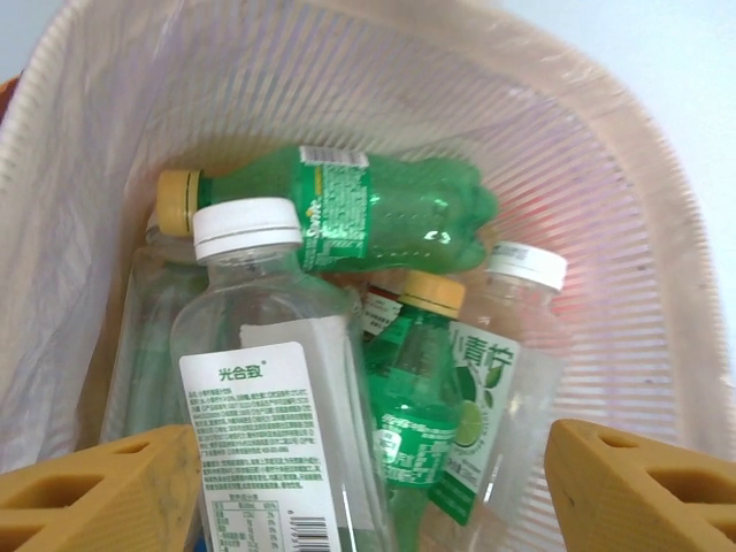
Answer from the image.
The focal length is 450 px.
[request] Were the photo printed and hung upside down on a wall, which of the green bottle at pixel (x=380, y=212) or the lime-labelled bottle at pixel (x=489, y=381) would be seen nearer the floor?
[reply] The green bottle
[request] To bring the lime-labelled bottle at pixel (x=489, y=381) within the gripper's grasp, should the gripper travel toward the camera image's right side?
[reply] Yes
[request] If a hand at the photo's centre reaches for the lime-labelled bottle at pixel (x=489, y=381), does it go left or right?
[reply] Right
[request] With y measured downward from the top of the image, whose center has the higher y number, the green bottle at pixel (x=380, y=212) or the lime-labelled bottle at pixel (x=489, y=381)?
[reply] The lime-labelled bottle
